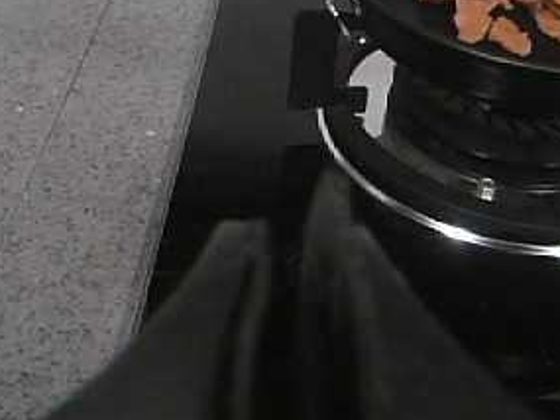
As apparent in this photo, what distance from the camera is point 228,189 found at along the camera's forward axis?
0.41 meters

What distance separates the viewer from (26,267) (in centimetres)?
37.2

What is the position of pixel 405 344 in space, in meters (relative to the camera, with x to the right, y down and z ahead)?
(0.012, 0.012, 0.091)

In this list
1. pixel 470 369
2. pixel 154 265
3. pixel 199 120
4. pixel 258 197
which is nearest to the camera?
pixel 470 369

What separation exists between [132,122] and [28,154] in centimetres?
5.0

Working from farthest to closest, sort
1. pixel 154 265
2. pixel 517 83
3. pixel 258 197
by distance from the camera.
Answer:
pixel 258 197 > pixel 154 265 > pixel 517 83

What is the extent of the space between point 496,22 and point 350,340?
1.071 feet

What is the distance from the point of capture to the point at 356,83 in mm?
445

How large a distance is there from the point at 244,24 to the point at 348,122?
0.394 ft

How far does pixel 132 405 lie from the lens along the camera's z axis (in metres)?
0.08

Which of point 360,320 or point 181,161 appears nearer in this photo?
point 360,320

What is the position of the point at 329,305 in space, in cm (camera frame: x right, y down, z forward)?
(0.5, 1.0, 10.2)

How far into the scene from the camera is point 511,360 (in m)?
0.35

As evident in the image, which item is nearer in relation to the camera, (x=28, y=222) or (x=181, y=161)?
(x=28, y=222)

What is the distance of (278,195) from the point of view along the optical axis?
16.16 inches

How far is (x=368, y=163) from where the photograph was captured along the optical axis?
0.41 m

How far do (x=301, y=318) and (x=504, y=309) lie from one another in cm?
27.3

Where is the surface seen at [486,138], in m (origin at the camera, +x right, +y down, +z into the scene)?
(0.086, -0.030, 0.400)

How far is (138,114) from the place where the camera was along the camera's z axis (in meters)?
0.45

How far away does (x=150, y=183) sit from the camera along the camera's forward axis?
41.5 centimetres

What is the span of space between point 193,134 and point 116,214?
0.197 feet

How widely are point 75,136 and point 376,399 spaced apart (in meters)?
0.37

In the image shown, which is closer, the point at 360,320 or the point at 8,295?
the point at 360,320
